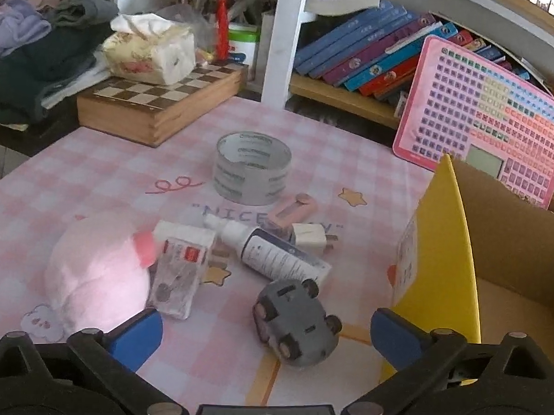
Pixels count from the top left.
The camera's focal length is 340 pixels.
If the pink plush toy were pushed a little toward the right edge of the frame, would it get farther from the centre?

no

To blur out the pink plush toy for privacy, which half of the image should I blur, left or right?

left

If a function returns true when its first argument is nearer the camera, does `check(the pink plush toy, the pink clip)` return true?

yes

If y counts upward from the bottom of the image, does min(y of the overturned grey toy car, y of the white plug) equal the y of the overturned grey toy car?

yes

